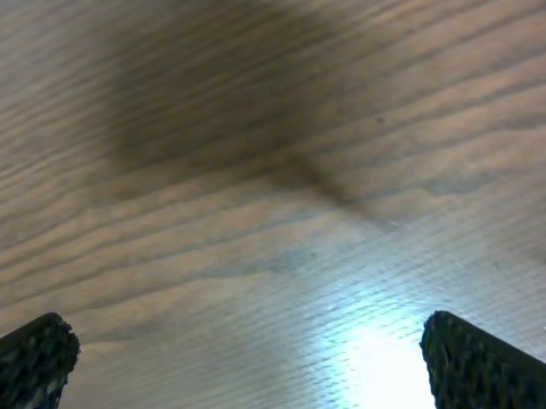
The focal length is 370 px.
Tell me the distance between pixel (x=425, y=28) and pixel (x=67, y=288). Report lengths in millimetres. About 214 millimetres.
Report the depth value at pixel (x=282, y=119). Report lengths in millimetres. About 174 millimetres.
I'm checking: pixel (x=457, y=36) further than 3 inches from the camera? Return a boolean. True
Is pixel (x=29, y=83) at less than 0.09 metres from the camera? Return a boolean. False
